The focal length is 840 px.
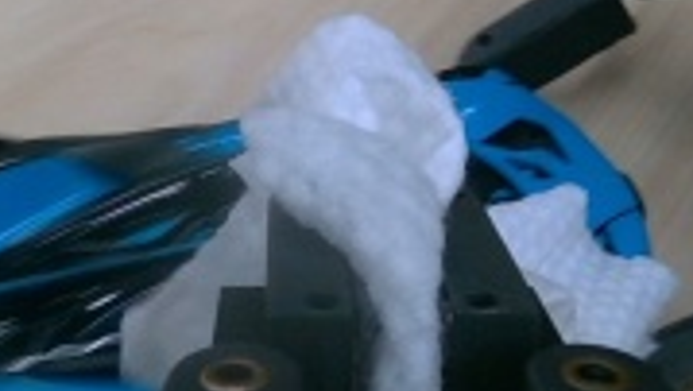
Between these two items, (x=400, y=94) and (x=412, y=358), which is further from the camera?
(x=400, y=94)

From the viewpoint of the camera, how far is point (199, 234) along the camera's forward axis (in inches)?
5.67

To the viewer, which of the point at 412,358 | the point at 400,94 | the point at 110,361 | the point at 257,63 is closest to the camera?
the point at 412,358

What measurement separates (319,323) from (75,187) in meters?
0.088

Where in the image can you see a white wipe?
(377, 168)

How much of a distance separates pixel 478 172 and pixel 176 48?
0.082 meters

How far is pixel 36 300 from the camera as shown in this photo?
13.5 centimetres

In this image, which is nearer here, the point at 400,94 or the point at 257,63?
the point at 400,94

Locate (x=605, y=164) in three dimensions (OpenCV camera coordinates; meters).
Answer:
(0.056, -0.007, 0.187)

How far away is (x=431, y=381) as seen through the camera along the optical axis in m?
0.076

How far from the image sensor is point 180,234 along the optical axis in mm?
144

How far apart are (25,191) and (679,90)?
16.8cm

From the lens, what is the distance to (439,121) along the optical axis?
0.107 m

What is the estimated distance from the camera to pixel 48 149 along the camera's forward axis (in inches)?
5.93

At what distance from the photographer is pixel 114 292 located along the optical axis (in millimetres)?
138

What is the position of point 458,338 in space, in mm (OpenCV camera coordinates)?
(10, 13, 75)

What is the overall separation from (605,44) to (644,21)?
0.047 m

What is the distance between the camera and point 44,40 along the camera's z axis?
0.647ft
